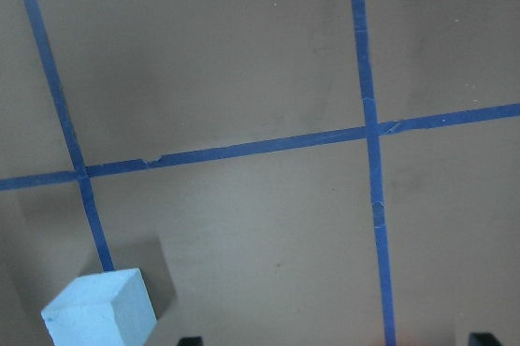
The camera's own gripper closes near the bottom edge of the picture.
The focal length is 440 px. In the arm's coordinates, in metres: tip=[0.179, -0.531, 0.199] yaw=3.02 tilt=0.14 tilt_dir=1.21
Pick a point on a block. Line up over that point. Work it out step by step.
Block: pixel (100, 321)
Spot straight below the gripper: (323, 195)
Gap right in the picture ≈ -0.174 m
Gap up in the picture ≈ -0.082 m
Picture right, in the arm's axes = (cos(yaw), sin(yaw)) = (cos(3.02), sin(3.02)) = (-0.993, 0.121)
Picture up, in the arm's axes = (-sin(yaw), cos(yaw)) = (-0.121, -0.993)
Move = gap right × picture right + gap up × picture up = -0.174 × (-0.993, 0.121) + (-0.082) × (-0.121, -0.993) = (0.183, 0.060) m
Goal = tip + move = (0.179, -0.531) + (0.183, 0.060) = (0.362, -0.471) m
Distance to move = √(0.183² + 0.060²) = 0.193 m
Lined up before moving (within 0.02 m)? 0.193 ≥ 0.02, so no
